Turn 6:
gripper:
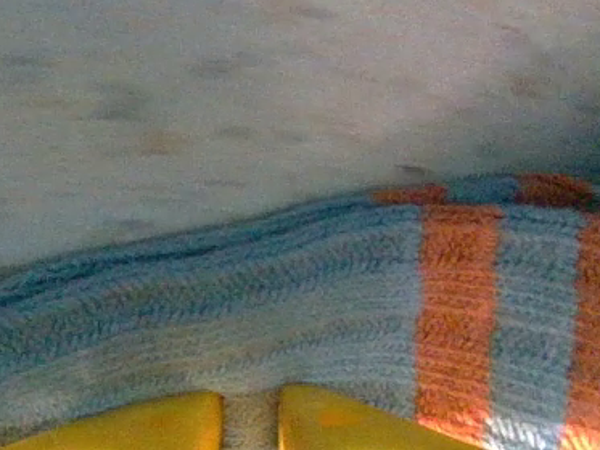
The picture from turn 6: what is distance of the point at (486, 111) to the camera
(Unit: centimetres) 8.3
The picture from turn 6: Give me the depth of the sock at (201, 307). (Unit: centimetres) 7.9
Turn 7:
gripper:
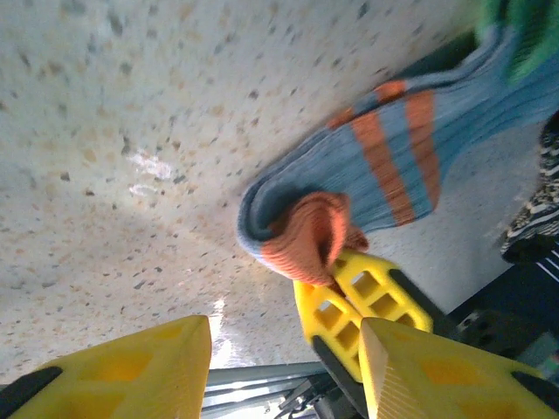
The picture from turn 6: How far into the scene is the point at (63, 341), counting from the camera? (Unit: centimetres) 7.3
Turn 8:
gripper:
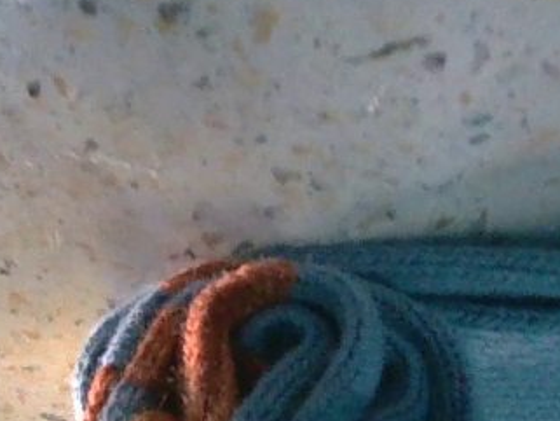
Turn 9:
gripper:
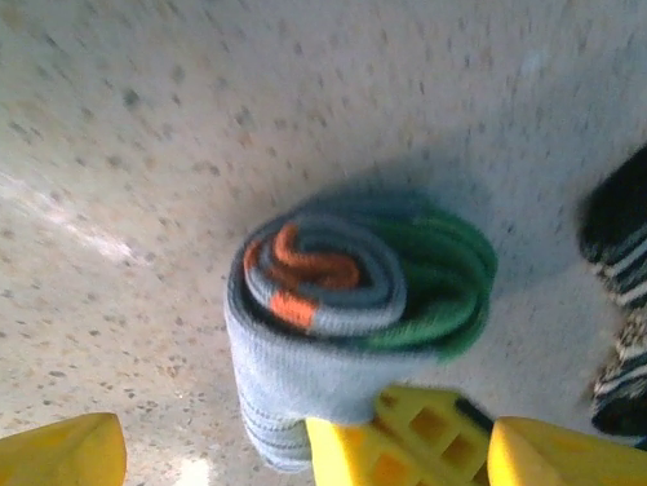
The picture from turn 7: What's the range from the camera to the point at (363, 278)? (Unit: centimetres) 15.5
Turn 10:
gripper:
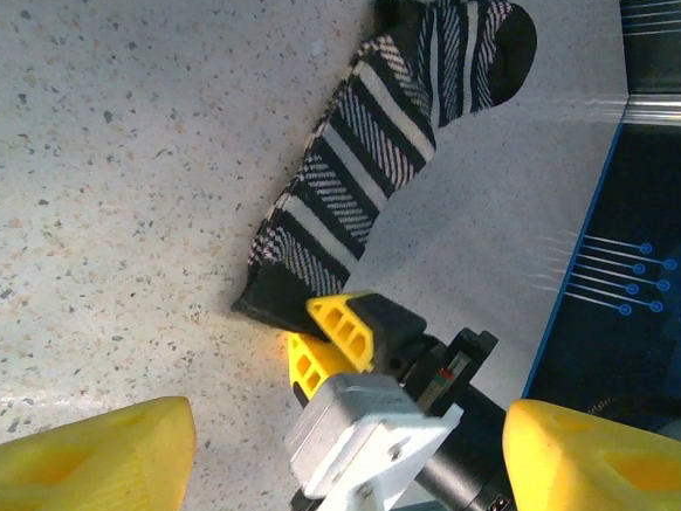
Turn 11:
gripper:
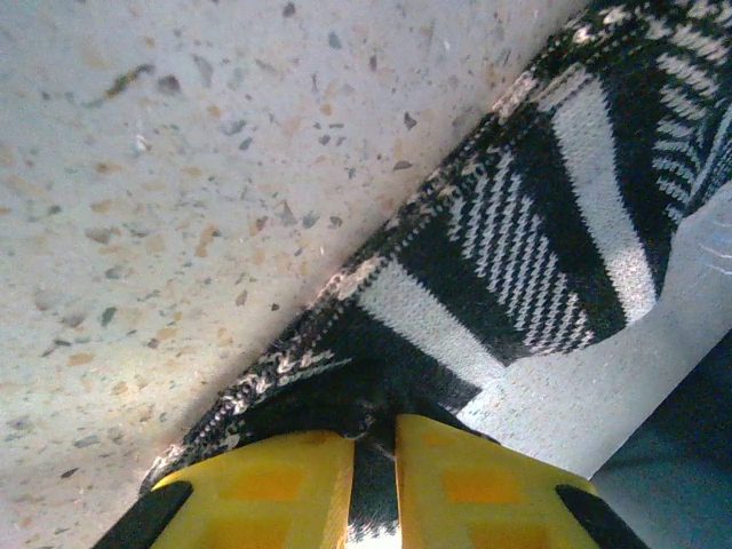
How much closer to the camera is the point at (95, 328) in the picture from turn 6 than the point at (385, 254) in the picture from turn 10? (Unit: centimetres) 26.4
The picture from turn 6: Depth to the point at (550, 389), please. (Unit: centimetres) 9.3
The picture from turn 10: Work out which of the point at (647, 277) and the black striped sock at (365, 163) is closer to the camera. black striped sock at (365, 163)
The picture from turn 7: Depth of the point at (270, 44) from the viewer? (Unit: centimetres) 9.1
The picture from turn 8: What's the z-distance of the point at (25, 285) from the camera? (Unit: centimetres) 8.6
